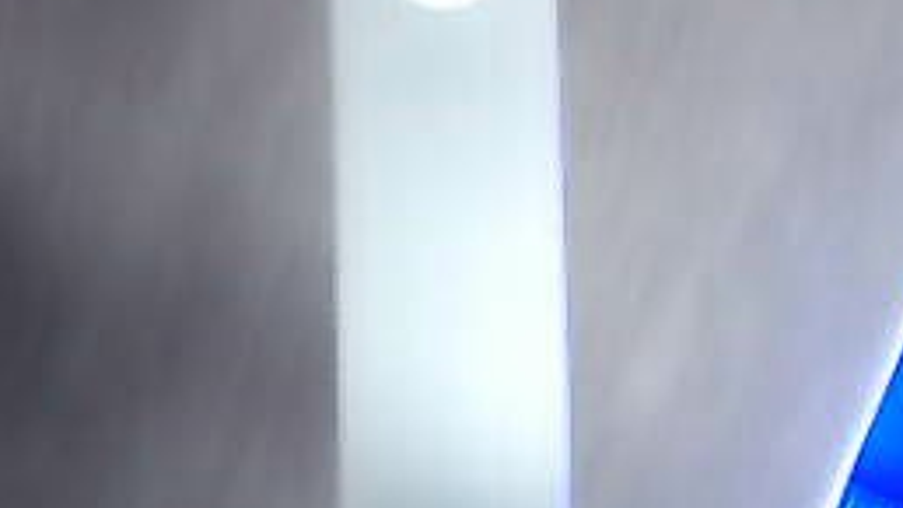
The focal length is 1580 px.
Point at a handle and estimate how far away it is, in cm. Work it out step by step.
Location: (442, 327)
Endpoints: (341, 470), (568, 467)
Apparent span = sqrt((568 - 341)**2 + (470 - 467)**2) = 227 px
Actual span ~ 1.7 cm
Distance = focal length * actual span / apparent span = 1580 * 1.7 / 227 = 11.8 cm
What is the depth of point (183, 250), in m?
0.24
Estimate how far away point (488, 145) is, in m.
0.11
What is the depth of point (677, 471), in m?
0.24
